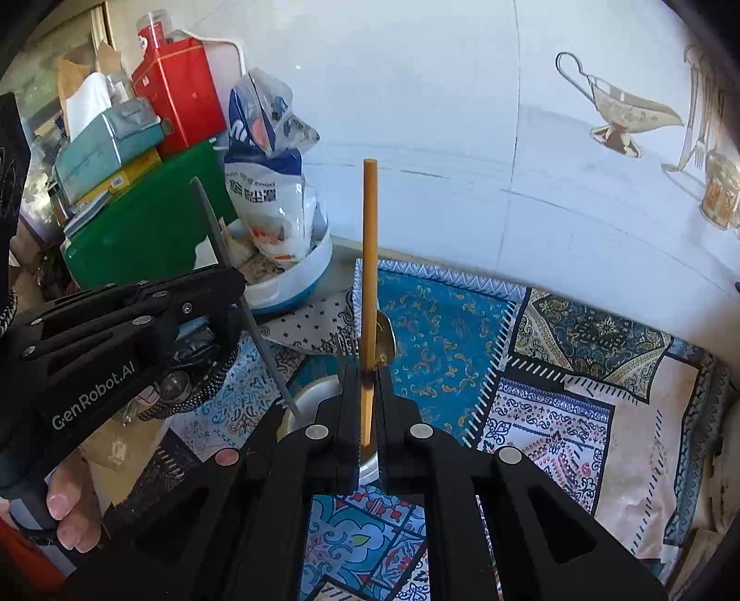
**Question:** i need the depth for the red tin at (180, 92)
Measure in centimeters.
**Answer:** 26.5

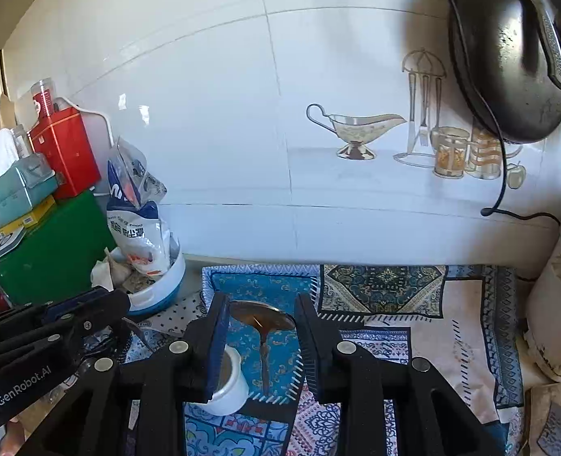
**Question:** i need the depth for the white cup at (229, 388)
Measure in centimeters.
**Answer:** 23.9

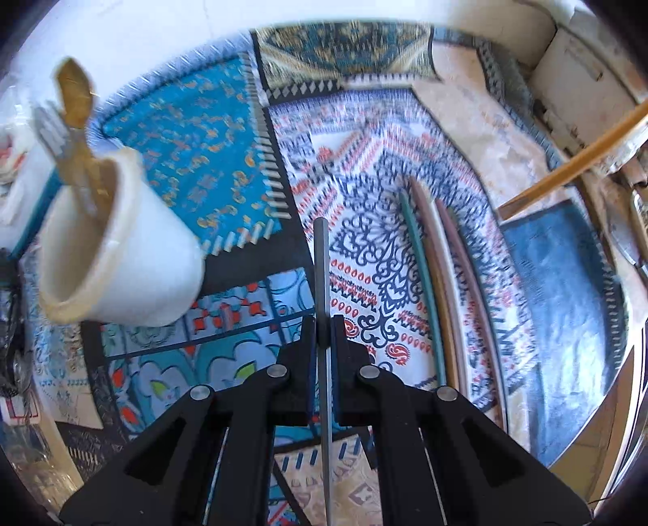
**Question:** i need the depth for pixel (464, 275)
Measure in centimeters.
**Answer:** 16.9

